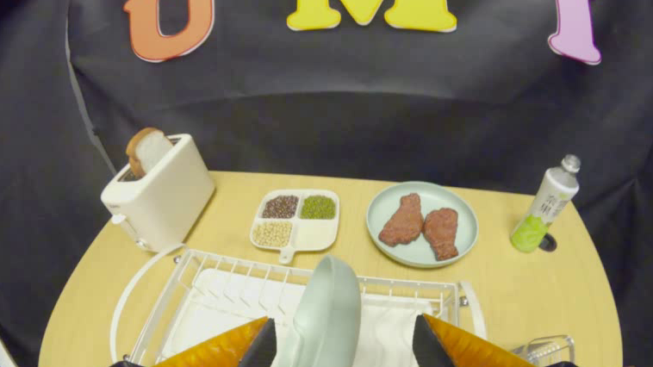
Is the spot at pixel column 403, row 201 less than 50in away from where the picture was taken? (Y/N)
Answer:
Y.
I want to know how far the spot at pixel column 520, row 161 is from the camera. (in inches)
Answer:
23.9in.
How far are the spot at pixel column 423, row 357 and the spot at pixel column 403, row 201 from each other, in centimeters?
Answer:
45.2cm.
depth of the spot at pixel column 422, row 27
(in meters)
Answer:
0.464m.
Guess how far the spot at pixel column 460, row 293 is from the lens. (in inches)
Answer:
11.4in.
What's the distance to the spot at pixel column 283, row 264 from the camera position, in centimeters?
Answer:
43.1cm.
